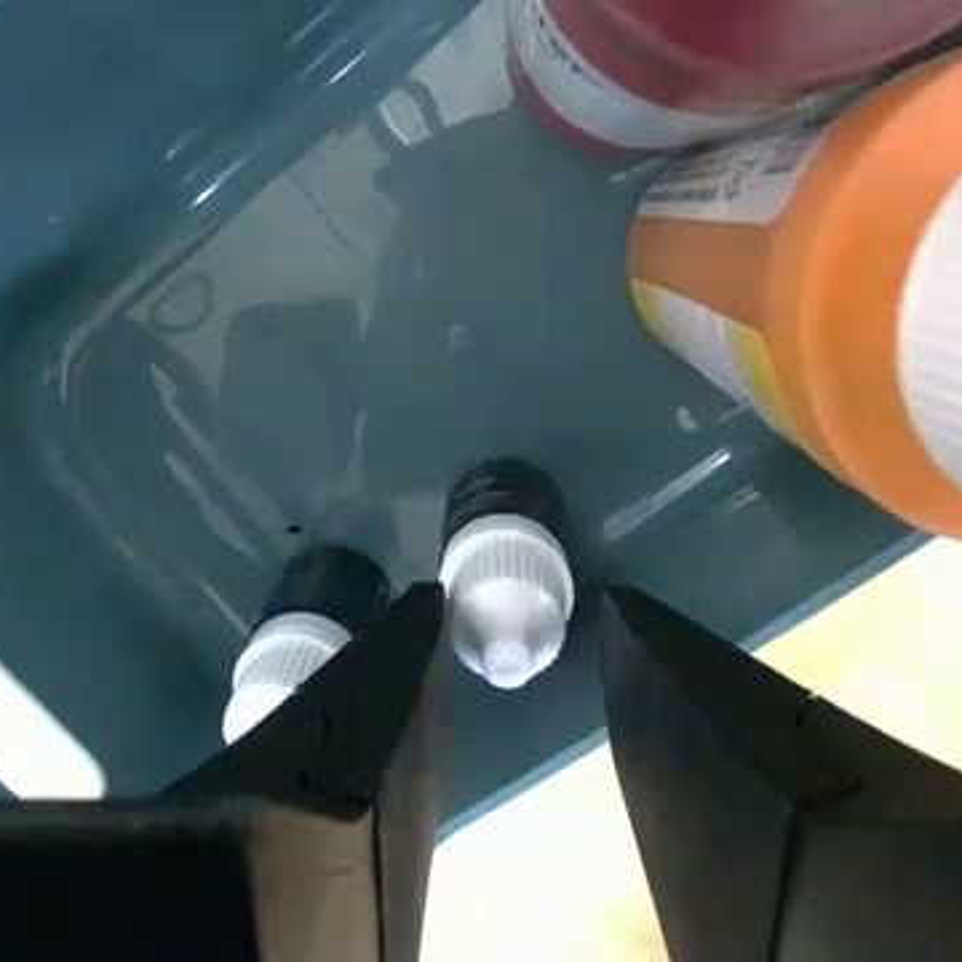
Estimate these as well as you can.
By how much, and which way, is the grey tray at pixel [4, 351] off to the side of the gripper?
left by 7.9cm
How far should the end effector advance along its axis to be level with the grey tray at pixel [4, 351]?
3.4cm
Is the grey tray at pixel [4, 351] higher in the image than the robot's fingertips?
yes
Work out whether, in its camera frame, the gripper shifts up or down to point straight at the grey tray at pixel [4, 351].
up
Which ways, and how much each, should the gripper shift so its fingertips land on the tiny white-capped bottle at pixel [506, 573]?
left by 0.4cm; up by 0.7cm; forward by 0.1cm
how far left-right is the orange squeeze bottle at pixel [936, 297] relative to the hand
right by 1.7cm
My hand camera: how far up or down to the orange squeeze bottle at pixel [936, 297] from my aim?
up by 4.8cm
